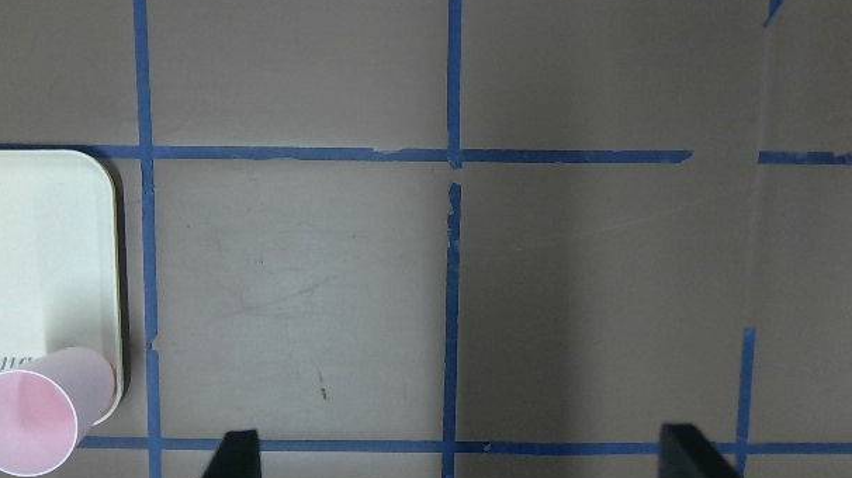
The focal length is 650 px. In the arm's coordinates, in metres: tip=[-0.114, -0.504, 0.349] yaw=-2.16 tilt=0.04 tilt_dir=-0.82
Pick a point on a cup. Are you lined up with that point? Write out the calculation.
Cup: at (31, 412)
Spot straight below the gripper: (421, 248)
Gap right in the picture ≈ -0.289 m
Gap up in the picture ≈ -0.107 m
Picture right, in the arm's axes = (cos(yaw), sin(yaw)) = (cos(-2.16), sin(-2.16)) = (-0.556, -0.831)
Picture up, in the arm's axes = (-sin(yaw), cos(yaw)) = (0.831, -0.556)
Move = gap right × picture right + gap up × picture up = -0.289 × (-0.556, -0.831) + (-0.107) × (0.831, -0.556) = (0.072, 0.300) m
New position = tip + move = (-0.114, -0.504) + (0.072, 0.300) = (-0.042, -0.204) m
Distance to move = √(0.072² + 0.300²) = 0.309 m
Lined up (within 0.02 m)? 0.309 ≥ 0.02, so no
